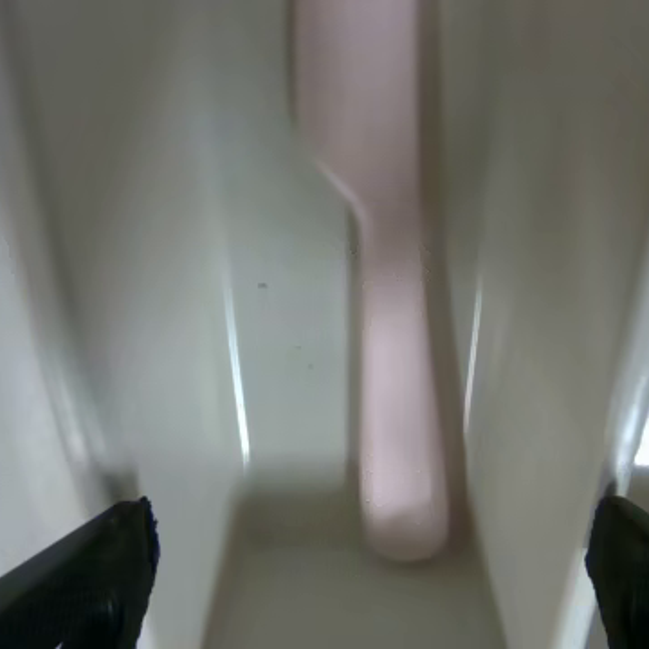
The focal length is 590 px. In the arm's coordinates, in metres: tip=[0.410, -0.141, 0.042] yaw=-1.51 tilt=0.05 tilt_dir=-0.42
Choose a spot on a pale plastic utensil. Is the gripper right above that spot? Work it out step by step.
Pale plastic utensil: at (356, 35)
Where the gripper would land: (367, 386)
Offset right in the image ≈ -0.002 m
Offset up in the image ≈ 0.075 m
Image right, in the arm's axes = (cos(yaw), sin(yaw)) = (cos(-1.51), sin(-1.51)) = (0.061, -0.998)
Image up, in the arm's axes = (-sin(yaw), cos(yaw)) = (0.998, 0.061)
Move = offset right × image right + offset up × image up = -0.002 × (0.061, -0.998) + 0.075 × (0.998, 0.061) = (0.075, 0.007) m
Goal = tip + move = (0.410, -0.141) + (0.075, 0.007) = (0.485, -0.134) m
Distance to move = √(0.075² + 0.007²) = 0.075 m
Lined up (within 0.02 m)? 0.075 ≥ 0.02, so no
